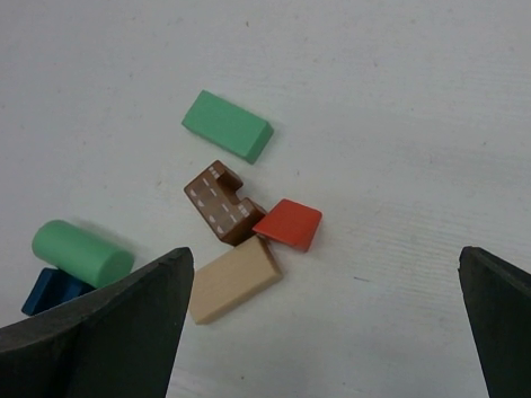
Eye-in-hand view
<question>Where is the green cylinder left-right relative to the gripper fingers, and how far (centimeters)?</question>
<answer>16 centimetres left</answer>
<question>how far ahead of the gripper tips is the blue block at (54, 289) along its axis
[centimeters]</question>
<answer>5 centimetres</answer>
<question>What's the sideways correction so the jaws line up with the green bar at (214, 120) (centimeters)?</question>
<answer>8 centimetres left</answer>
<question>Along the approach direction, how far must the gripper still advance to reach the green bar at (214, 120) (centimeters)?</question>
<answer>14 centimetres</answer>
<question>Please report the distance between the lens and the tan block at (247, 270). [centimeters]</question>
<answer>27 centimetres</answer>
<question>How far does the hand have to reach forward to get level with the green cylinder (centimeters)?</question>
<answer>6 centimetres</answer>
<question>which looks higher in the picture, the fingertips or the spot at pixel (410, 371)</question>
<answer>the fingertips</answer>
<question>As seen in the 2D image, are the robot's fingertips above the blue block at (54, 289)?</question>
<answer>yes</answer>
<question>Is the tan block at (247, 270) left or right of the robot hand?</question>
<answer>left</answer>
